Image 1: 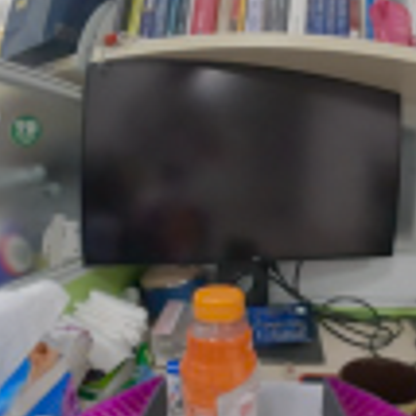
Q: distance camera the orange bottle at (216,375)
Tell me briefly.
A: 21.1 cm from the camera.
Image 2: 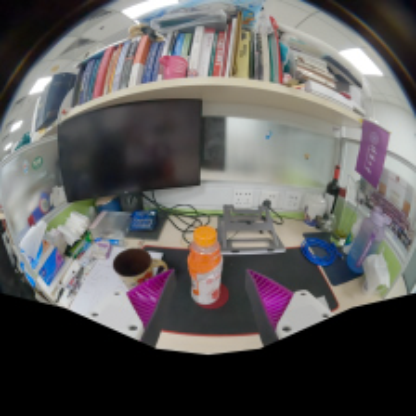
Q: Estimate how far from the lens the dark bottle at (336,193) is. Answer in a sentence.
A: I'd estimate 55.0 cm.
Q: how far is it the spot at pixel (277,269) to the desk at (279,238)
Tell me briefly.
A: roughly 15.2 cm
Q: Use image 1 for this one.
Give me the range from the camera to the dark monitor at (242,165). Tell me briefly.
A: 47.7 cm.
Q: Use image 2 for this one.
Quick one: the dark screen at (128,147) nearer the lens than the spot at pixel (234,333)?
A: No.
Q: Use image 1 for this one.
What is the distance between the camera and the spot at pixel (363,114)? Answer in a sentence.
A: I'd estimate 48.6 cm.
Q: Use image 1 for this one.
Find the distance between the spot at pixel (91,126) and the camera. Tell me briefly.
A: 45.3 cm or so.
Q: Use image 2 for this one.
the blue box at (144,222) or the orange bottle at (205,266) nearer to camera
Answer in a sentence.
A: The closer one is the orange bottle.
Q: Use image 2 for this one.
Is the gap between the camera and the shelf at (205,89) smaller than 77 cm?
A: Yes.
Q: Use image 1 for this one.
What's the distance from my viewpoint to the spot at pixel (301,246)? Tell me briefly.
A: Maybe 49.5 cm.
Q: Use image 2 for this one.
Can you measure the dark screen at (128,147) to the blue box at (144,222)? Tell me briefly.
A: 27.7 cm
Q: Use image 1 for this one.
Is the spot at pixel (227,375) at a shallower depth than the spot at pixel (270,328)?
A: Yes.
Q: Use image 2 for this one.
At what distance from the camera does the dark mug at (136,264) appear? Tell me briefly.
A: 35.1 cm from the camera.
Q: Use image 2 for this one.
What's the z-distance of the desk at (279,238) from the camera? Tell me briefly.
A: 54.5 cm, roughly.
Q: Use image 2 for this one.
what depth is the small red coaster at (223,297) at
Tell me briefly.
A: Close to 34.1 cm.
